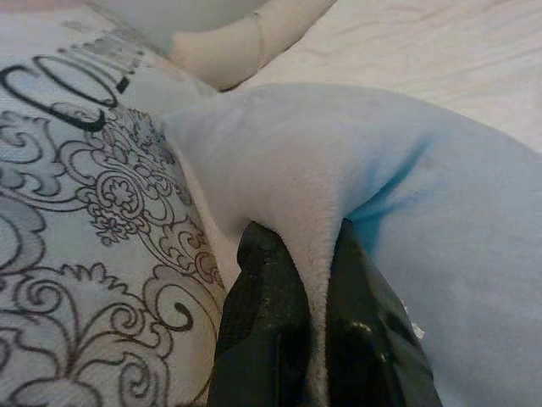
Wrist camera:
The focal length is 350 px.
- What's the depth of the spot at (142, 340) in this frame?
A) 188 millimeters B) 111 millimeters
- B
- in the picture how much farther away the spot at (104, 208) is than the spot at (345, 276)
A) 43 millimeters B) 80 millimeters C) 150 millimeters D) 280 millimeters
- B
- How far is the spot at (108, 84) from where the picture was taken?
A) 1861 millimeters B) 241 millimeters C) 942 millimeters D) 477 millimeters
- B
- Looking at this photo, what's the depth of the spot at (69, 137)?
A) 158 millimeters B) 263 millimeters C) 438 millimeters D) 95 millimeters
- A
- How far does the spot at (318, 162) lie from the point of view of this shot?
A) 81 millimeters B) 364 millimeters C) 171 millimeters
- A
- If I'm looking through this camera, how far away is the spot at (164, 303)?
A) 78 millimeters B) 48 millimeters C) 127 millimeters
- C
